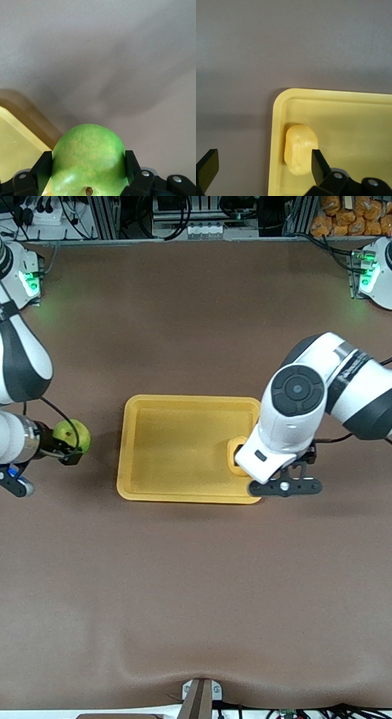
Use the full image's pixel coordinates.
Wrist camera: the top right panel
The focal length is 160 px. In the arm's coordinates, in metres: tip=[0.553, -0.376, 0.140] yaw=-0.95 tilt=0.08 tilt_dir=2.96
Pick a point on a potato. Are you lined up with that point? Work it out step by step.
Potato: at (300, 149)
Spot straight below the gripper: (273, 124)
Error right in the image ~ 0.046 m
Error up in the image ~ -0.035 m
Image right, in the arm's axes = (cos(yaw), sin(yaw)) = (cos(-0.95), sin(-0.95)) = (0.582, -0.813)
Image up, in the arm's axes = (-sin(yaw), cos(yaw)) = (0.813, 0.582)
Move = error right * image right + error up * image up = 0.046 * (0.582, -0.813) + (-0.035) * (0.813, 0.582) = (-0.002, -0.058) m
Goal = tip + move = (0.553, -0.376) + (-0.002, -0.058) = (0.551, -0.434) m
Length of the move = sqrt((-0.002)**2 + (-0.058)**2) = 0.058 m
Lined up (within 0.02 m)? 0.058 >= 0.02, so no
